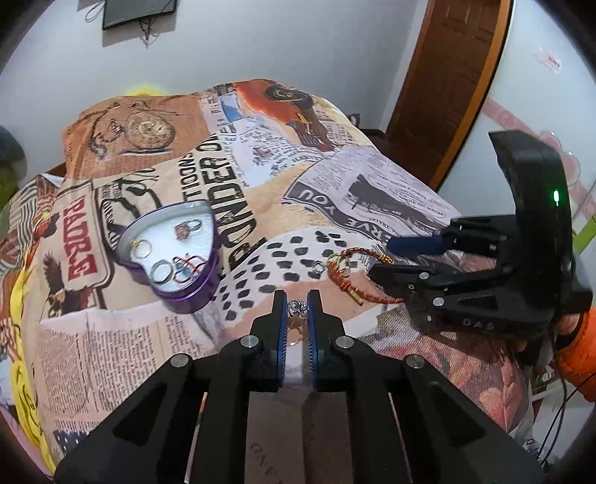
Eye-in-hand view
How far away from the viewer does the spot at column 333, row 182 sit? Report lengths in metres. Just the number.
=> 0.278
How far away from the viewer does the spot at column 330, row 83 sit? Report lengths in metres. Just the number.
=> 1.438
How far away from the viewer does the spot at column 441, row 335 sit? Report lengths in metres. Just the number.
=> 0.127
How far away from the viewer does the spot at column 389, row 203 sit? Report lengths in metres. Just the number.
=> 0.291
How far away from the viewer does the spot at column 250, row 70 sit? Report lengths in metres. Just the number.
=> 1.103
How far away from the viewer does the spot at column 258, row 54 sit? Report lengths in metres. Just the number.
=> 1.037
